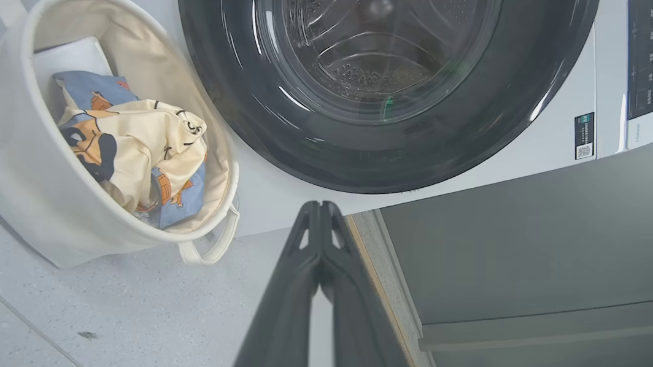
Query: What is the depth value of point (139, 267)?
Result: Approximately 52.8 centimeters.
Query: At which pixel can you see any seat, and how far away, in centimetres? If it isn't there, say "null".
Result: null
